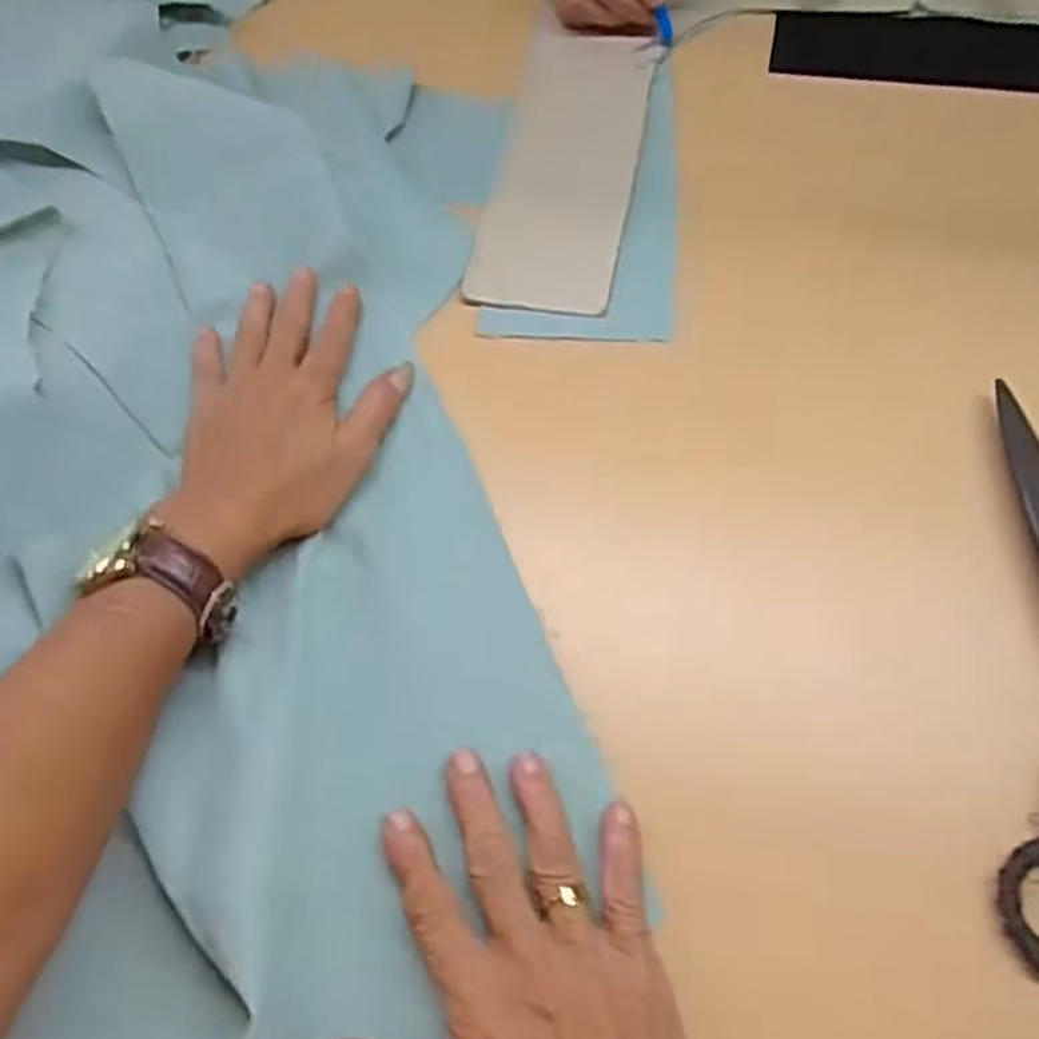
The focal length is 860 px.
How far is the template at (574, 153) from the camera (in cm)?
46.7
